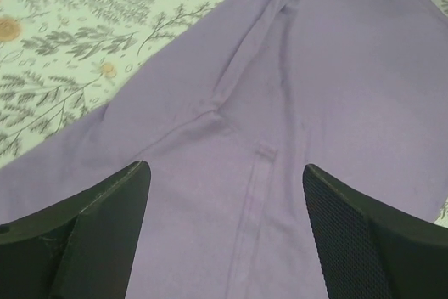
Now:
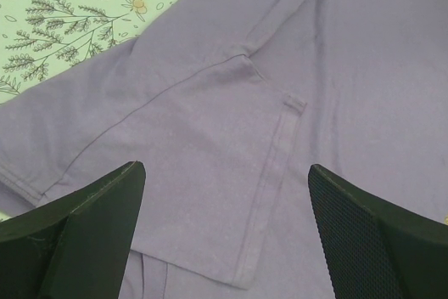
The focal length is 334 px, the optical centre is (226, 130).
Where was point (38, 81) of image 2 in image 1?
[13, 157]
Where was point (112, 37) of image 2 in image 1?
[83, 104]
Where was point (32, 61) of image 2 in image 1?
[6, 137]
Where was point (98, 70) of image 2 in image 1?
[72, 139]
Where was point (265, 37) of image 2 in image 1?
[233, 88]
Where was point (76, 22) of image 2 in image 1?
[47, 93]
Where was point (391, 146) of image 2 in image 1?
[363, 181]
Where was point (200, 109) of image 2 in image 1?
[174, 167]
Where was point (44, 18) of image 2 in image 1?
[15, 92]
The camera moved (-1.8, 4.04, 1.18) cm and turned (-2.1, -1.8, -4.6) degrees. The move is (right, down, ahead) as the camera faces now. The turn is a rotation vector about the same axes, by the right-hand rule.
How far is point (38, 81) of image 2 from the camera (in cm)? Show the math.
Same point in image 1: (13, 157)
Lens distortion: small
With the camera's turn undone = (13, 157) rotated by (2.1, 1.8, 4.6) degrees = (27, 128)
Parallax in y = 128 − 81 = 47 px
Pixels from centre = 128 − 130 = -2 px
Depth = (focal length × move down − pixels from centre × move ahead) / parallax = (334 × 4.04 − (-2) × 1.18) / 47 = (1349.36 − (-2.36)) / 47 = 1351.72 / 47 = 28.8 cm
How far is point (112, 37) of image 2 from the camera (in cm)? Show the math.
Same point in image 1: (83, 104)
Lens distortion: small
With the camera's turn undone = (83, 104) rotated by (2.1, 1.8, 4.6) degrees = (98, 81)
Parallax in y = 81 − 37 = 44 px
Pixels from centre = 81 − 130 = -49 px
Depth = (focal length × move down − pixels from centre × move ahead) / parallax = (334 × 4.04 − (-49) × 1.18) / 44 = (1349.36 − (-57.82)) / 44 = 1407.18 / 44 = 32.0 cm
